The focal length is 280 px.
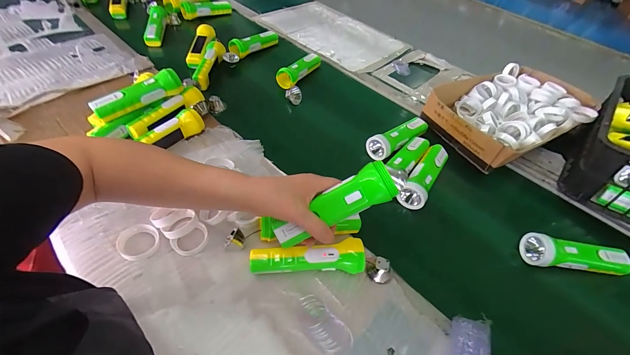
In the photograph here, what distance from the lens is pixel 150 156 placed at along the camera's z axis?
12.29 inches

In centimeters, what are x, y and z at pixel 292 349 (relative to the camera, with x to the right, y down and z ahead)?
(-2.8, 21.9, 35.6)

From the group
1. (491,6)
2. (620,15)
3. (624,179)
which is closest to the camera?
(624,179)

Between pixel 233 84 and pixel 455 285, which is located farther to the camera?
pixel 233 84

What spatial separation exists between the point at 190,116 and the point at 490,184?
25.04 inches

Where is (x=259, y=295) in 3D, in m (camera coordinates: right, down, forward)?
(-0.077, 0.166, 0.392)

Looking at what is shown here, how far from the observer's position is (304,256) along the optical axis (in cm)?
39.3

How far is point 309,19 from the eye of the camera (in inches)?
33.00

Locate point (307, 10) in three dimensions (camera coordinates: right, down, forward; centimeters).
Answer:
(-2.2, -51.6, 86.2)

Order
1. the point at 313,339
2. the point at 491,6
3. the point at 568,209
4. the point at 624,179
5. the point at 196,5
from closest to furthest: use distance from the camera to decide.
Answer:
the point at 313,339
the point at 624,179
the point at 568,209
the point at 196,5
the point at 491,6

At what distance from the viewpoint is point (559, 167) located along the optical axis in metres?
0.583

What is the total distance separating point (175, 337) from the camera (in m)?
0.342

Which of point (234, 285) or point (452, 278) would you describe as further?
point (452, 278)

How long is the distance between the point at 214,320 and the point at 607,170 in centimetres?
65.6

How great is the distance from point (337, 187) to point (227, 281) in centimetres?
21.1

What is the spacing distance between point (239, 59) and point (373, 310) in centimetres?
60.9

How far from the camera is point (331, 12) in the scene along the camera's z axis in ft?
2.896

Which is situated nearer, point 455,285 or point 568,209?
point 455,285

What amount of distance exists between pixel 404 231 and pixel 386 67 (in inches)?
18.28

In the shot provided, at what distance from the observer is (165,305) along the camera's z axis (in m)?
0.362

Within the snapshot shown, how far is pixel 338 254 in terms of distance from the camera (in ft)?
1.300

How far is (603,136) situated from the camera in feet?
1.530

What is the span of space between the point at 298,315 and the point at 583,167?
1.793 ft
